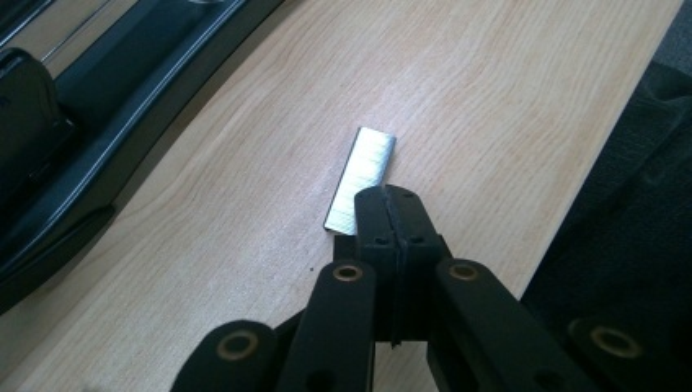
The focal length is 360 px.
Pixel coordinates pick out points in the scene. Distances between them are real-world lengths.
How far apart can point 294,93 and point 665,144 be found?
0.573 feet

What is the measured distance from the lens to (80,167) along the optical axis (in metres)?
0.108

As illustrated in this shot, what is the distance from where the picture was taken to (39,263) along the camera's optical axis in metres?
0.108

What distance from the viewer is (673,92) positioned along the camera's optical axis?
0.172 m

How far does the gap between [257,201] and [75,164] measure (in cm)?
5.6

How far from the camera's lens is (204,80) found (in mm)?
128

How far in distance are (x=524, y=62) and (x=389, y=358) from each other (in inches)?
4.43

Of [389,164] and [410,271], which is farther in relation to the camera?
[389,164]

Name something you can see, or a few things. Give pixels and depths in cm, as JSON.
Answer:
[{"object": "silver staple strip", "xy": [363, 172], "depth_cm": 11.9}]

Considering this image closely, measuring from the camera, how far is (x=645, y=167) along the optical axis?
16.5cm

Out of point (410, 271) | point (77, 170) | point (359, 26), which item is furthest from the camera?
point (359, 26)

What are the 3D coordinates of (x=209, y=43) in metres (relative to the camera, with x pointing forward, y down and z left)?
(0.119, -0.052, 0.046)

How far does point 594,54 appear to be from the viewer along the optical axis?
5.07 inches

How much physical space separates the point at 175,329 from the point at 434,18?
14.3 centimetres

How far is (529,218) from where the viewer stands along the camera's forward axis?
0.377ft

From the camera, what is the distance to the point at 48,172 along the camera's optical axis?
10.7 centimetres

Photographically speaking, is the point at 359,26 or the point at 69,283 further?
the point at 359,26

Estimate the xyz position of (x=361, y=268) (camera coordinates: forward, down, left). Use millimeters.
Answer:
(72, 15, -3)
